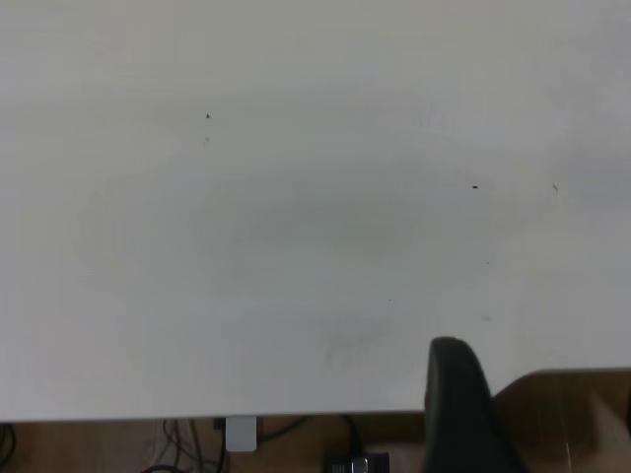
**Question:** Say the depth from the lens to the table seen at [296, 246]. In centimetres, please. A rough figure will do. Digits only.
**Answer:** 43

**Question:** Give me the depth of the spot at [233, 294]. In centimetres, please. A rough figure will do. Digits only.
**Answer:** 42

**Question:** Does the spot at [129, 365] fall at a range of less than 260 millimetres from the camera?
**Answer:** No.

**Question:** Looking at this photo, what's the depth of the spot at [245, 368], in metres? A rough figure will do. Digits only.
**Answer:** 0.41

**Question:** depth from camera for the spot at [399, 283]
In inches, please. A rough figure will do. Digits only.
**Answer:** 17

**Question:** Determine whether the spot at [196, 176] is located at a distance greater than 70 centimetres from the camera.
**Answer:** No.

